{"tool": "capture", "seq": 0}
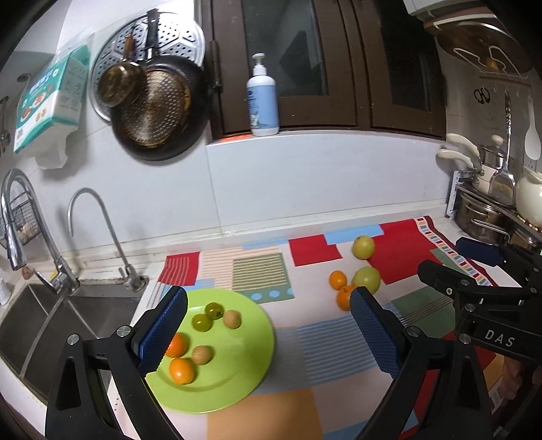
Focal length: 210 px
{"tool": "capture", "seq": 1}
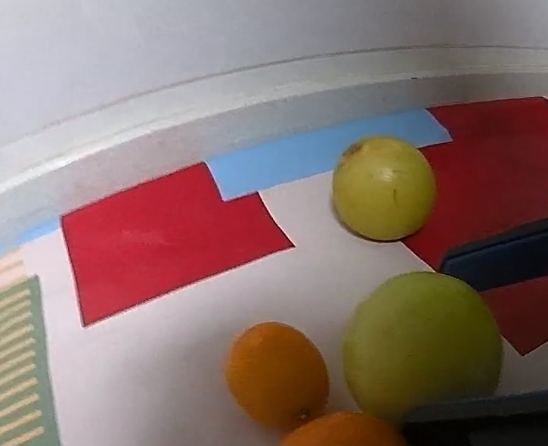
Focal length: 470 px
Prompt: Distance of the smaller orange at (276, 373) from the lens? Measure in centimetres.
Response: 13.3cm or so.

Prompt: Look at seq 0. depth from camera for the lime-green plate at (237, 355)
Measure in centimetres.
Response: About 24.2cm.

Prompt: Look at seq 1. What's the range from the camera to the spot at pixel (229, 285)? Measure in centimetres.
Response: Close to 20.4cm.

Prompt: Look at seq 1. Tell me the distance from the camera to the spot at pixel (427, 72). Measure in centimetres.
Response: Roughly 32.1cm.

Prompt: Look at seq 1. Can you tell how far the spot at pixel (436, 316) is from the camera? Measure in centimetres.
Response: I'd say 11.6cm.

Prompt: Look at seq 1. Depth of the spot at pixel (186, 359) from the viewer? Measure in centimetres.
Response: It's 17.1cm away.

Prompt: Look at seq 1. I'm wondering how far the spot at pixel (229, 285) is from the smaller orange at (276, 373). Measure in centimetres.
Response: Roughly 7.6cm in a straight line.

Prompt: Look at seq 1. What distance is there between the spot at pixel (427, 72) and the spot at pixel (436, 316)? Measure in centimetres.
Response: The distance is about 25.7cm.

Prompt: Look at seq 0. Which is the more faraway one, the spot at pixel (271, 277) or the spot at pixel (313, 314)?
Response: The spot at pixel (271, 277), it's more distant.

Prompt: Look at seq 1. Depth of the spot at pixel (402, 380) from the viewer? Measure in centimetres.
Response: The depth is 11.2cm.

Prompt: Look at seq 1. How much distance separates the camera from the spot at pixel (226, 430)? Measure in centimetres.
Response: Around 14.3cm.

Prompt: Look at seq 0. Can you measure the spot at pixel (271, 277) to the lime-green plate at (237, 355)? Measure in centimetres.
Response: 17.6cm

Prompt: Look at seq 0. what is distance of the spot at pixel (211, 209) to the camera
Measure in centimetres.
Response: The camera is 45.1cm from the spot at pixel (211, 209).

